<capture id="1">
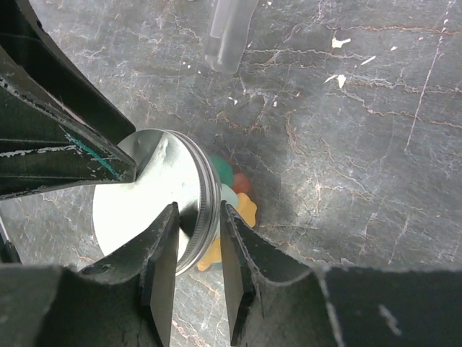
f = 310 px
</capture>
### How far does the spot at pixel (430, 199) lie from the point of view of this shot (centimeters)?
16.1 cm

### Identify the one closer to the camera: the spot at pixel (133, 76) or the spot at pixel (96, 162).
The spot at pixel (96, 162)

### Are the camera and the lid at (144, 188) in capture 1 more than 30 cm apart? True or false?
False

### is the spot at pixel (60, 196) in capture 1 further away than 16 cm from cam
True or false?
True

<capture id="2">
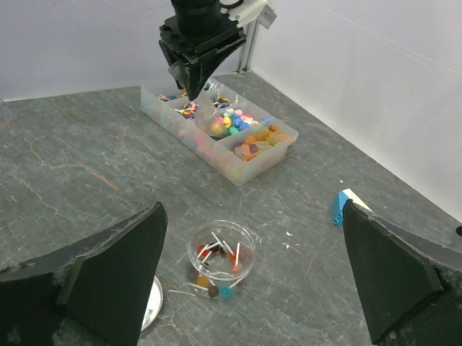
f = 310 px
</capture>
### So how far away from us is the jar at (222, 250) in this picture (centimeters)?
43.4 cm

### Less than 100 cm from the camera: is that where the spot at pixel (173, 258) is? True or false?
True

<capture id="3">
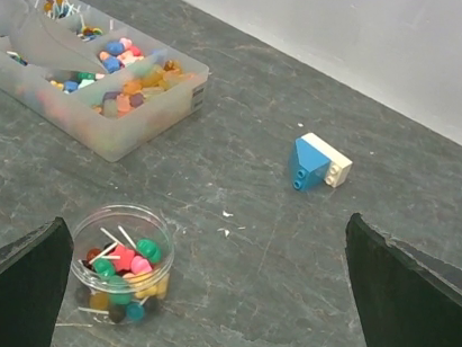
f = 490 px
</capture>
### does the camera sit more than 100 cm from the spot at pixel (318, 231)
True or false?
False

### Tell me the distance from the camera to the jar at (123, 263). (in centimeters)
41.0 cm

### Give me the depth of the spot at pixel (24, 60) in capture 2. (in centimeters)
65.7 cm

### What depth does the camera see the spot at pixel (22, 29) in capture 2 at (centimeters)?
62.3 cm

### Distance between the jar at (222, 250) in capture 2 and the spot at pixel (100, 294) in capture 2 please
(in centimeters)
35.3 cm

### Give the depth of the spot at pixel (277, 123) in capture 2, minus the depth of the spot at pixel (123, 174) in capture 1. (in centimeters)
48.1 cm

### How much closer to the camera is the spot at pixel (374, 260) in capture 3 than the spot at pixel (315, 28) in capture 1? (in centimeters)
8.2 cm

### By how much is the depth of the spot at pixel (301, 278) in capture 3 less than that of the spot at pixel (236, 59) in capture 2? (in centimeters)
50.5 cm

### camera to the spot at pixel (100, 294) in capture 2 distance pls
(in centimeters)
9.1 cm

